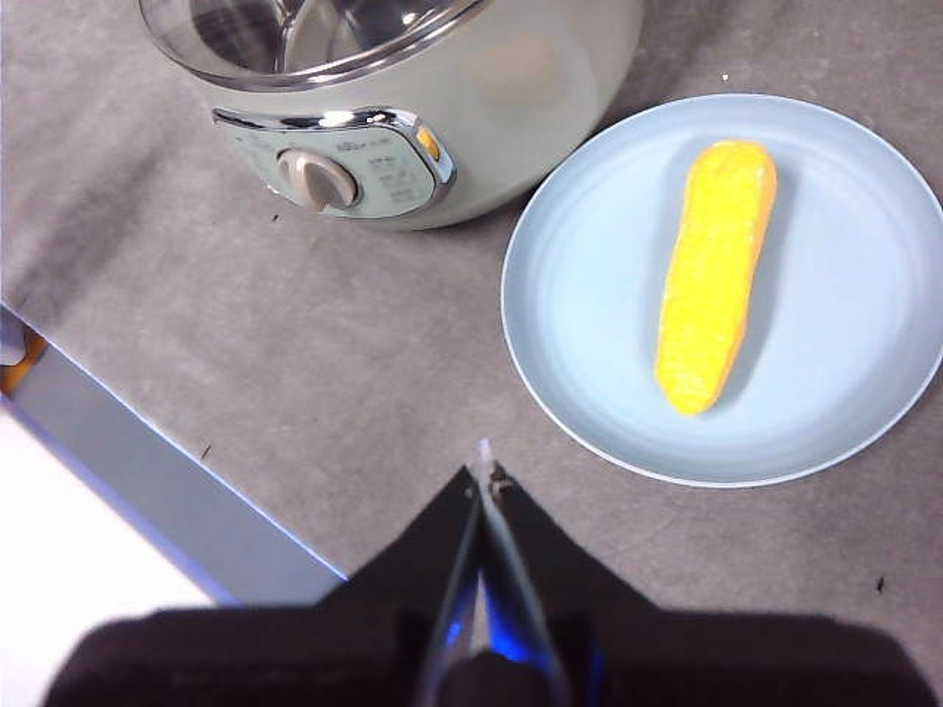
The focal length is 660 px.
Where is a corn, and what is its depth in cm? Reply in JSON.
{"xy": [715, 271], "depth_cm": 29.7}
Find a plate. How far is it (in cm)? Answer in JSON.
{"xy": [870, 295], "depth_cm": 30.5}
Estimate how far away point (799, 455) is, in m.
0.285
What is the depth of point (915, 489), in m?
0.277
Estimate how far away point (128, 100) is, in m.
0.531
